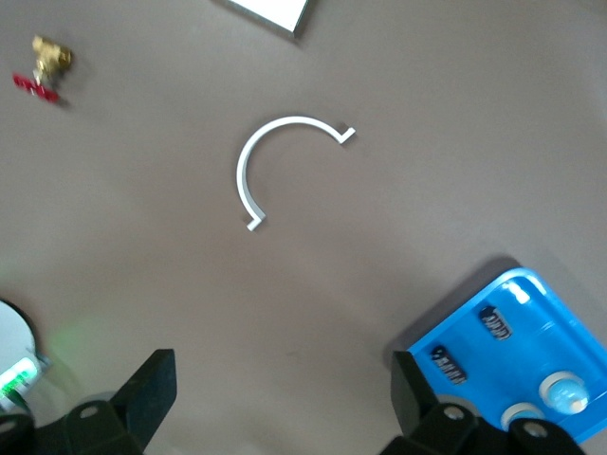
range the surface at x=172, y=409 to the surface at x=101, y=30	604 mm
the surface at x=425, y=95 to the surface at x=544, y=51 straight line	161 mm
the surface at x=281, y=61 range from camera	487 mm
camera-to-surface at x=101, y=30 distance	482 mm
